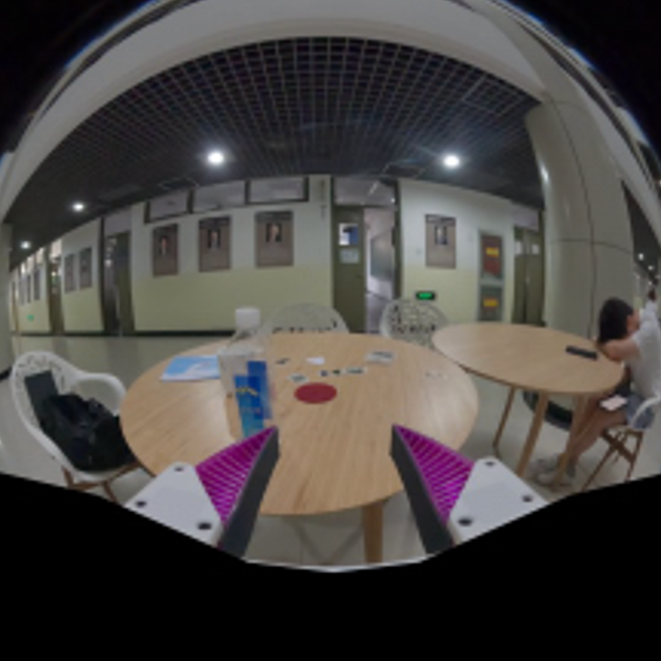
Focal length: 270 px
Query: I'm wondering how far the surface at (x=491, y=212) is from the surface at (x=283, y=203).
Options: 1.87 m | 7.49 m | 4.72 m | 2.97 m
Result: 4.72 m
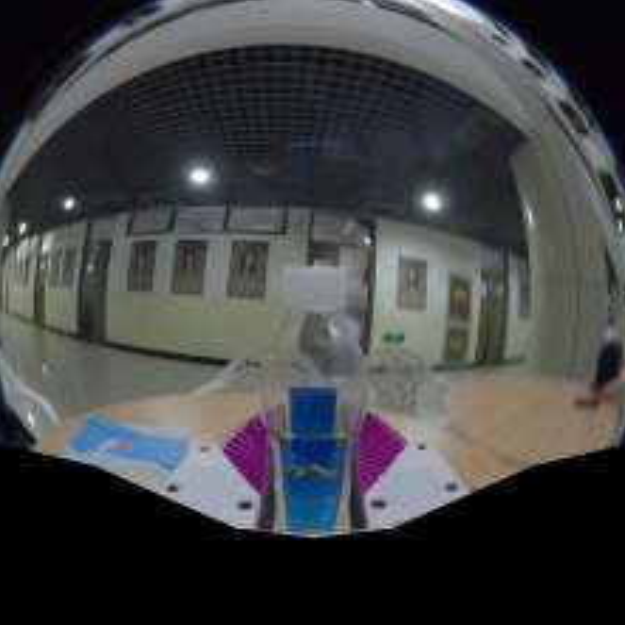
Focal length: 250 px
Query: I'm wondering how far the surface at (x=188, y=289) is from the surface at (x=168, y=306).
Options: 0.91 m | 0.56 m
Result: 0.56 m
